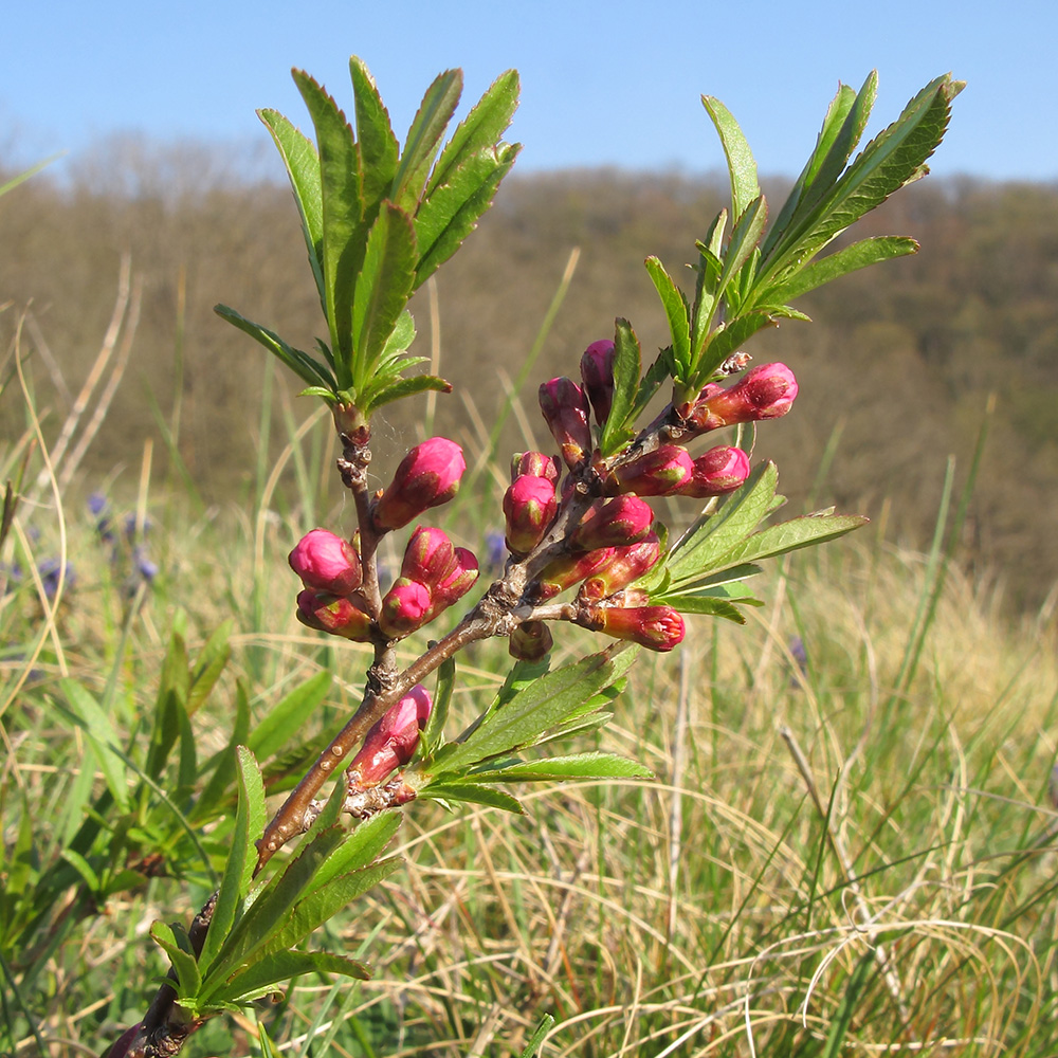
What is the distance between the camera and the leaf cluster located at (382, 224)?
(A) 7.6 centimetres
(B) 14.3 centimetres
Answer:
(B) 14.3 centimetres
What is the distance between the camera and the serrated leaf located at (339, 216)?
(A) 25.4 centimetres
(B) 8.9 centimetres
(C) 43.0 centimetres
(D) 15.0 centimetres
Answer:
(D) 15.0 centimetres
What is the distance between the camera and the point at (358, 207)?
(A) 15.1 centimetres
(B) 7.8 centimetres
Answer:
(A) 15.1 centimetres
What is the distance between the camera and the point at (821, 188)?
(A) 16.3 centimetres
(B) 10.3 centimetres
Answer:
(A) 16.3 centimetres
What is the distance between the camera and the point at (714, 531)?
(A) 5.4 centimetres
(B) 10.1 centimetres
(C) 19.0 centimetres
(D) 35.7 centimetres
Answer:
(C) 19.0 centimetres
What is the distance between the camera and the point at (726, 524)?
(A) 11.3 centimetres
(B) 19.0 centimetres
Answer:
(B) 19.0 centimetres
